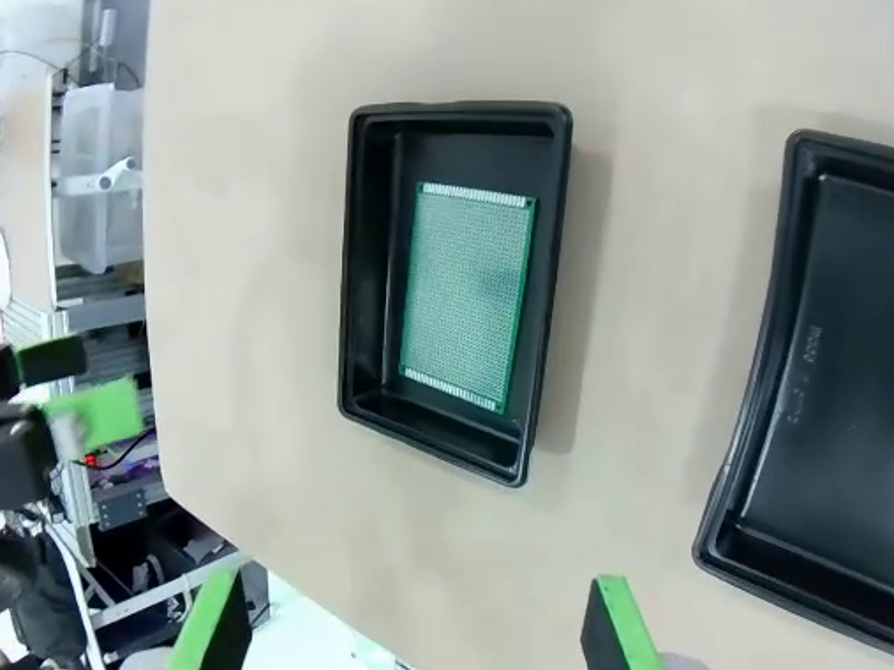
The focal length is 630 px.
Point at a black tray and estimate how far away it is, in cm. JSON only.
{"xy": [510, 148], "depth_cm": 30.6}
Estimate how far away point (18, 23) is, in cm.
219.9
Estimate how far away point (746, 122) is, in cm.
22.4
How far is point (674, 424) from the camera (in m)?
0.284
